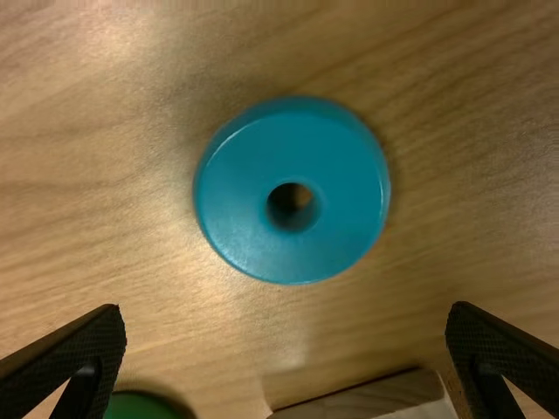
Which is closest to the camera between the point at (189, 92) and the point at (159, 322)? Answer in a sentence.
Answer:
Between the point at (189, 92) and the point at (159, 322), the one that comes first in depth is the point at (189, 92).
Which is closest to the camera between the point at (189, 375) and the point at (542, 308)? Answer in a sentence.
Answer:
Between the point at (189, 375) and the point at (542, 308), the one that comes first in depth is the point at (542, 308).
Which is closest to the camera between the point at (217, 321) and the point at (371, 168)? Answer in a sentence.
Answer:
Between the point at (217, 321) and the point at (371, 168), the one that comes first in depth is the point at (371, 168).
What's the z-distance of the point at (389, 397) from the camera, in cm? A rough figure will do. Answer in a sentence.
Answer:
From the viewpoint of this photo, the point at (389, 397) is 14 centimeters away.
Measure how far the point at (217, 321) and the point at (389, 397) are from each other. In cm, please. A rough figure will do. Answer in a sentence.
Answer:
The Euclidean distance from the point at (217, 321) to the point at (389, 397) measures 8 centimeters.
Tell me the distance between the point at (542, 308) and the point at (159, 322). In cm, please. A rough figure will do. Answer in a sentence.
Answer:
The distance of the point at (542, 308) from the point at (159, 322) is about 16 centimeters.
